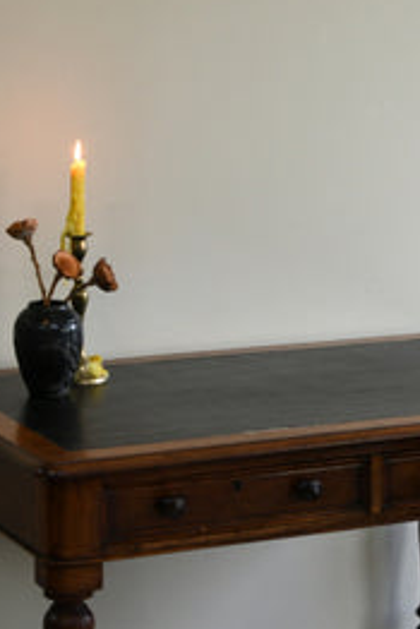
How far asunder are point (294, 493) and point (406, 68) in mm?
1076

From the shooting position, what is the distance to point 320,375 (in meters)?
3.18

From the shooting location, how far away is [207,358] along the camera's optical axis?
10.9ft

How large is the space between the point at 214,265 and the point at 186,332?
0.45ft

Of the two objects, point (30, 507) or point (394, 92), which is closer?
point (30, 507)

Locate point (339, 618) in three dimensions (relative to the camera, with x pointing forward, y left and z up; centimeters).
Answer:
(357, -26, -61)

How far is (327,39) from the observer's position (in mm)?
3432

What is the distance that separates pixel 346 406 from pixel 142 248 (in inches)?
23.3

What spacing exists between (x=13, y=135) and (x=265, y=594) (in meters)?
1.02

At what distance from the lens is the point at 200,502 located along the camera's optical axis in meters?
2.72

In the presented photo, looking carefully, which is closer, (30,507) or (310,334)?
(30,507)

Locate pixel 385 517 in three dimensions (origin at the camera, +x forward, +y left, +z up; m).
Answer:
(2.86, -0.28, -0.33)

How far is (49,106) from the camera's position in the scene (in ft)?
10.6

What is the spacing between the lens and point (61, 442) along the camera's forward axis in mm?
2685

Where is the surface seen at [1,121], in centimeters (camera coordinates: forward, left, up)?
(320, 37, 34)

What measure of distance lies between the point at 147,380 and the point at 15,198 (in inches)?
16.1

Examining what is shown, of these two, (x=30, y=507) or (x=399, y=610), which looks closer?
(x=30, y=507)

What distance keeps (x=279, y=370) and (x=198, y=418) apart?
0.41m

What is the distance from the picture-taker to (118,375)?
3.18 meters

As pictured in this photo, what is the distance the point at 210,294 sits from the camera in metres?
3.39

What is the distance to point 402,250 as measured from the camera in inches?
140
